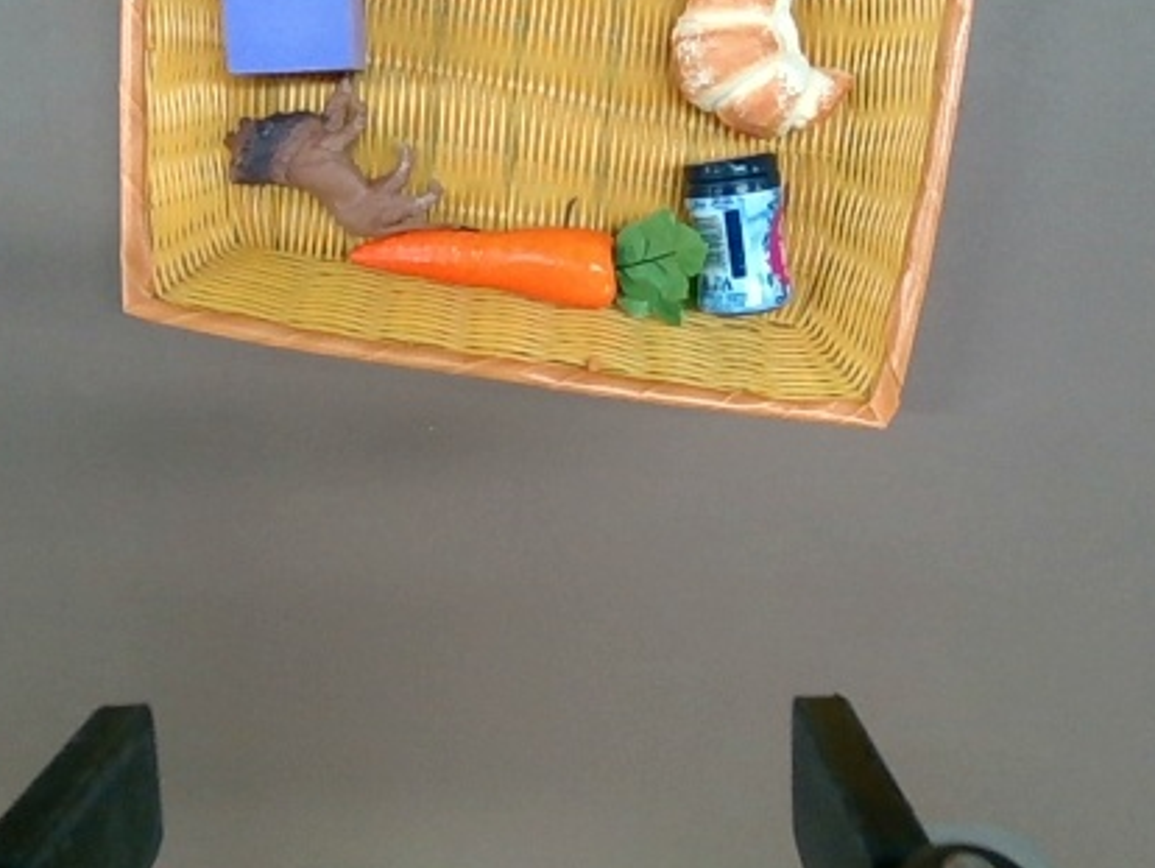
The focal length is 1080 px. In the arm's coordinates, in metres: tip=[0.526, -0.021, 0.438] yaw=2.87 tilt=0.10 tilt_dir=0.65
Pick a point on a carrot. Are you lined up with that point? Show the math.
Carrot: pixel (559, 263)
Going straight down, the gripper lands at: (567, 290)
Gap right in the image ≈ -0.004 m
Gap up in the image ≈ 0.013 m
Image right, in the arm's axes = (cos(yaw), sin(yaw)) = (cos(2.87), sin(2.87)) = (-0.963, 0.268)
Image up, in the arm's axes = (-sin(yaw), cos(yaw)) = (-0.268, -0.963)
Move = gap right · image right + gap up · image up = -0.004 · (-0.963, 0.268) + 0.013 · (-0.268, -0.963) = (0.000, -0.014) m
New position = tip + move = (0.526, -0.021) + (0.000, -0.014) = (0.526, -0.035) m
Distance to move = √(0.000² + (-0.014)²) = 0.014 m
Lined up (within 0.02 m)? 0.014 < 0.02, so yes
